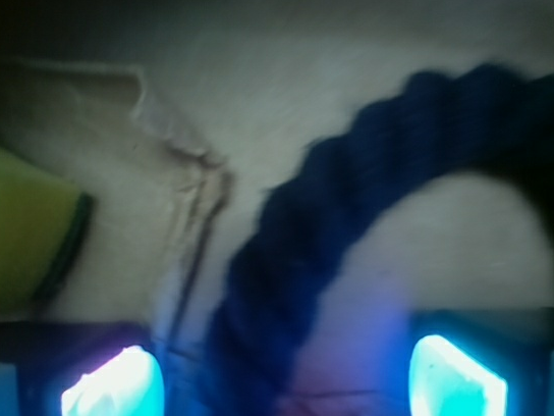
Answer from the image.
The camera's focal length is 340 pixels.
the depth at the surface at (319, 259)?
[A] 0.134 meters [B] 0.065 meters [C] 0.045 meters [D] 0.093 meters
B
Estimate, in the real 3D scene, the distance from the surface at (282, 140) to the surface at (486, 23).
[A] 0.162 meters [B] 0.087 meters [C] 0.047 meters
C
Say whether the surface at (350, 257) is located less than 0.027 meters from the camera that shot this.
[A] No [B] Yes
A
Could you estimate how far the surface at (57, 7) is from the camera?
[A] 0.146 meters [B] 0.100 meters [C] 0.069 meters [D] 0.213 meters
C
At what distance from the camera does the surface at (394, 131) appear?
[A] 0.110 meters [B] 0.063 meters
B
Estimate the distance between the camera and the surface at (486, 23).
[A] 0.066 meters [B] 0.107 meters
A
